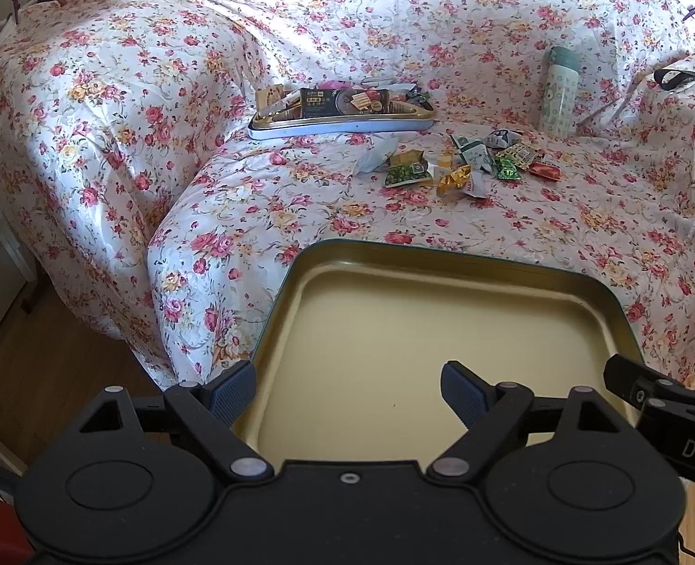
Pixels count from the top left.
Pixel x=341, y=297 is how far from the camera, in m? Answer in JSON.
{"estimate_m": 0.291}
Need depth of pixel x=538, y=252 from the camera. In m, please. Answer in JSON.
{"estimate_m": 0.301}
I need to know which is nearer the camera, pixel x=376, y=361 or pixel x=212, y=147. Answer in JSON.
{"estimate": "pixel x=376, y=361"}
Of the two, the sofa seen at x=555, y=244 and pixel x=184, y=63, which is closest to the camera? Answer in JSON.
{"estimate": "sofa seen at x=555, y=244"}
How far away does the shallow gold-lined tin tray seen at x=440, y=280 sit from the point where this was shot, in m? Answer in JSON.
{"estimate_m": 0.299}
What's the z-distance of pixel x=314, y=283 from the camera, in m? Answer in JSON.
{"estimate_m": 0.301}
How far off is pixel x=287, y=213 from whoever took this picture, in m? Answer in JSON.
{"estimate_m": 0.360}
